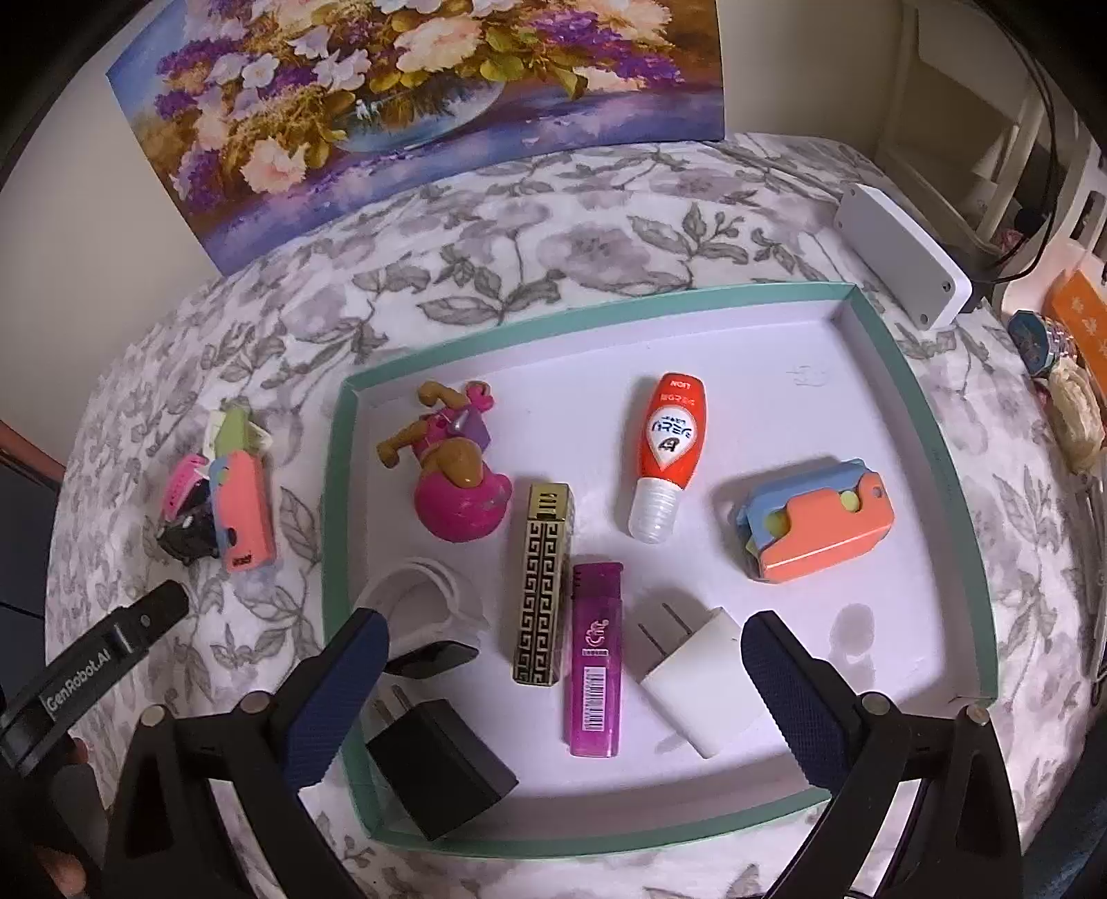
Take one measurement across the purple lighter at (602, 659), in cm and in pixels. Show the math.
Actual span ≈ 1.9 cm
Endpoints: (571, 658), (621, 660)
Apparent span = √((621 − 571)² + (660 − 658)²) = 50 px
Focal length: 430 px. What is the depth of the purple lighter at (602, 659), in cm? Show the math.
Depth = focal length × actual span / apparent span = 430 × 1.9 / 50 = 16.3 cm
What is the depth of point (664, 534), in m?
0.168
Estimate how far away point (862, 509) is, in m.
0.146
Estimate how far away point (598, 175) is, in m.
0.284
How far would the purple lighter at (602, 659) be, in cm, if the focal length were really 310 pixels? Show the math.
Depth = focal length × actual span / apparent span = 310 × 1.9 / 50 = 11.8 cm
